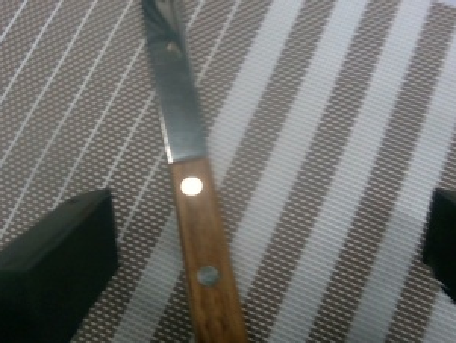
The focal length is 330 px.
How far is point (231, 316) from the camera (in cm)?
9.1
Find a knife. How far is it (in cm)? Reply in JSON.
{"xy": [214, 296], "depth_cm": 9.5}
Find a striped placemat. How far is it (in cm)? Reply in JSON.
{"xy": [379, 100], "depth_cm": 11.8}
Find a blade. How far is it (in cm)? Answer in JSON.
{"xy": [182, 125], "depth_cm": 11.2}
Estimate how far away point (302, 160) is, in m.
0.114
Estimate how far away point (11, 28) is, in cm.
12.5
